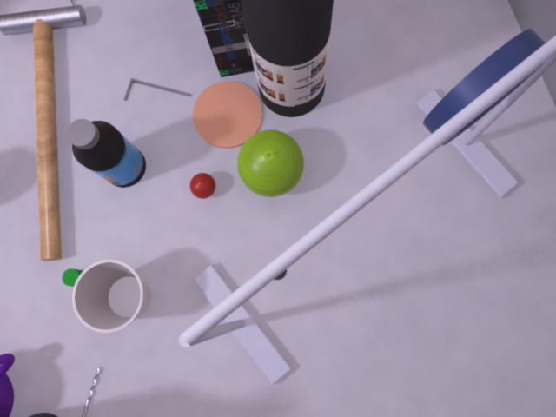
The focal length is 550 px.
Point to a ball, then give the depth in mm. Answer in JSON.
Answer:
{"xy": [202, 185], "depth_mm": 674}

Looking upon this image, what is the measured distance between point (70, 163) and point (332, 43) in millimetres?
382

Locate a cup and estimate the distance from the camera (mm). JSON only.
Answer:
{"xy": [109, 296], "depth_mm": 684}

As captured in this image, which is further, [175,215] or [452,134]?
[175,215]

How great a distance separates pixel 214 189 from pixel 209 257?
3.37 inches

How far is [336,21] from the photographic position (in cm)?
73.9

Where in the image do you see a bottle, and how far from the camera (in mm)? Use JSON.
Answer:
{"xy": [106, 152], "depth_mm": 603}

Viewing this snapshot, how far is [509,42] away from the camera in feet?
1.280

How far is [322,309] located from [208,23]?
0.359 meters

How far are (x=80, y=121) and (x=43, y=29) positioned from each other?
0.775 feet

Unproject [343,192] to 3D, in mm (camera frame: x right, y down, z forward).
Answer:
(84, -20, 698)

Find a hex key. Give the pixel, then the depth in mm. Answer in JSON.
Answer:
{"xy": [154, 86], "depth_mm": 730}

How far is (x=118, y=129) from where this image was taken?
0.726 metres

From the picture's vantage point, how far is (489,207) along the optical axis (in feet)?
2.250

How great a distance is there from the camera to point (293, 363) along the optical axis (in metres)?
0.664

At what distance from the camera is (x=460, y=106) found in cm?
40.2

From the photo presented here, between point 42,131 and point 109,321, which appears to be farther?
point 42,131

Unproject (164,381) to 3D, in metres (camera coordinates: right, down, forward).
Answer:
(-0.138, 0.211, 0.667)

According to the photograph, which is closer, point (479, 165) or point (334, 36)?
point (479, 165)

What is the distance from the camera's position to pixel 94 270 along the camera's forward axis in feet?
2.057

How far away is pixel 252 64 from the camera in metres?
0.711
